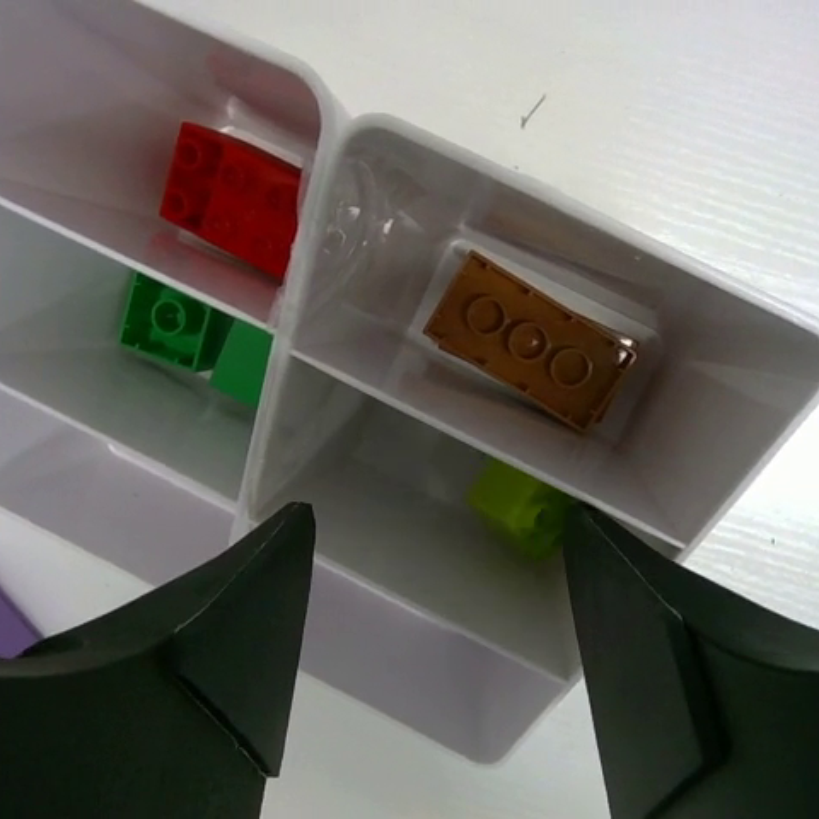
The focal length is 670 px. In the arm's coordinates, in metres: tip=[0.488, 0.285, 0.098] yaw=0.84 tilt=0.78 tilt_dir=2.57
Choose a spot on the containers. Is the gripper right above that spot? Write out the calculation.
Containers: pixel (405, 657)
Going straight down, the gripper lands at: (483, 451)
Offset right in the picture: about -0.025 m
Offset up in the picture: about -0.069 m
Picture right, in the arm's axes = (cos(yaw), sin(yaw)) = (cos(0.84), sin(0.84)) = (0.667, 0.745)
Picture up, in the arm's axes = (-sin(yaw), cos(yaw)) = (-0.745, 0.667)
Move = offset right * picture right + offset up * picture up = -0.025 * (0.667, 0.745) + (-0.069) * (-0.745, 0.667) = (0.035, -0.065) m
Goal = tip + move = (0.488, 0.285) + (0.035, -0.065) = (0.523, 0.220) m
Length of the move = sqrt(0.035^2 + (-0.065)^2) = 0.074 m
Lined up (within 0.02 m)? 0.074 >= 0.02, so no
